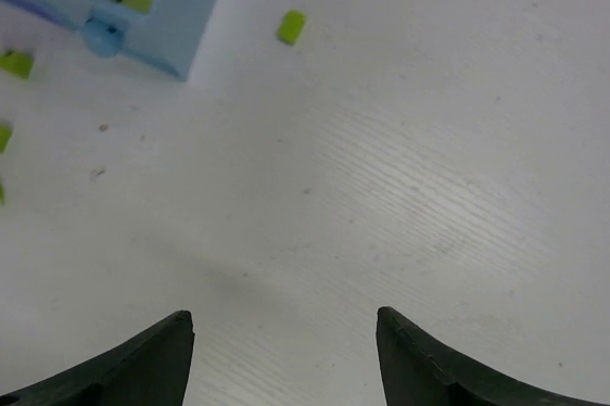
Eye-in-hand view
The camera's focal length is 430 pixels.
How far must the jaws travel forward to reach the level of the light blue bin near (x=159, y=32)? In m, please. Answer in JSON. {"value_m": 0.128}
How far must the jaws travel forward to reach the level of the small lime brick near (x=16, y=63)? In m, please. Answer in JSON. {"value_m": 0.164}
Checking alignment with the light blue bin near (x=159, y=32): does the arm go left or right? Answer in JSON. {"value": "left"}
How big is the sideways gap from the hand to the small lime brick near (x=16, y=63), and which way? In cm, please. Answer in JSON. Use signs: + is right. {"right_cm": -15.7}
